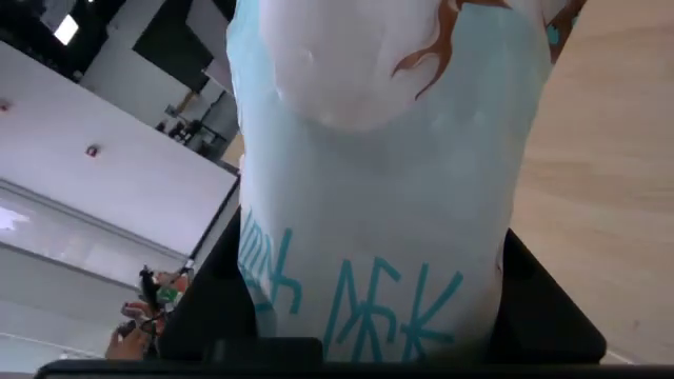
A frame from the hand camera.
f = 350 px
From the camera, how far is point column 619, row 237 in centimeters? Answer: 27.2 cm.
From the camera, how far is point column 563, row 78 in centimeters? Answer: 38.9 cm.
From the camera, how far is point column 617, row 306 in centimeters? Answer: 25.0 cm.
From the camera, how far is point column 547, row 192 in centimeters? Answer: 33.6 cm.
From the camera, how far is point column 645, row 355 in centimeters? Answer: 22.7 cm.
